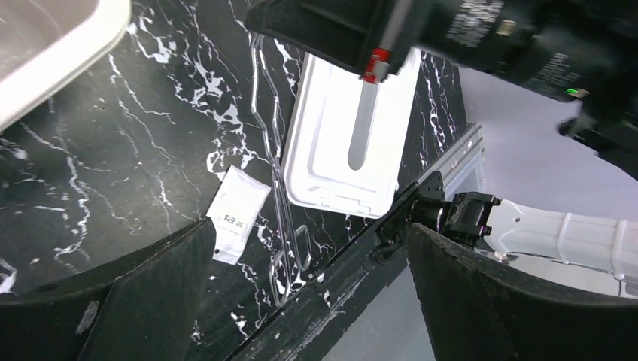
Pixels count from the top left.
The range from the camera to the spot at pixel (594,70) is 6.7in.
Of the spot at pixel (616,247) and the spot at pixel (474,56), the one sitting further away is the spot at pixel (616,247).
From the viewpoint of this photo, the spot at pixel (474,52) is 7.1in away.
